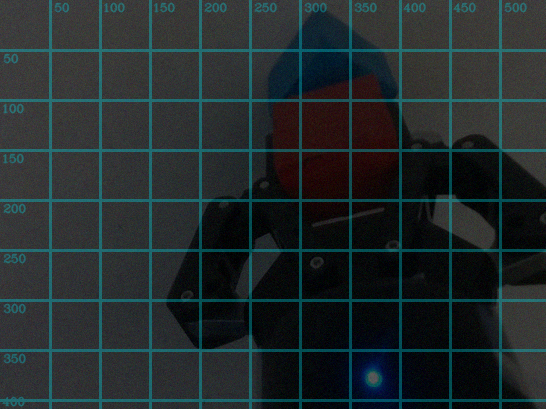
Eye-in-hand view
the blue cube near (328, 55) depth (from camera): 252mm
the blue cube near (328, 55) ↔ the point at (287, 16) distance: 54mm
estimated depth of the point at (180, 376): 518mm
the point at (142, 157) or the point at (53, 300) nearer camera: The point at (142, 157)
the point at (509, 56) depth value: 306mm
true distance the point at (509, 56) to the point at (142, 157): 237mm
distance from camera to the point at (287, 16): 290mm
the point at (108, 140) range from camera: 342mm
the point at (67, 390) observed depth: 535mm
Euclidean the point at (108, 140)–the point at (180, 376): 274mm
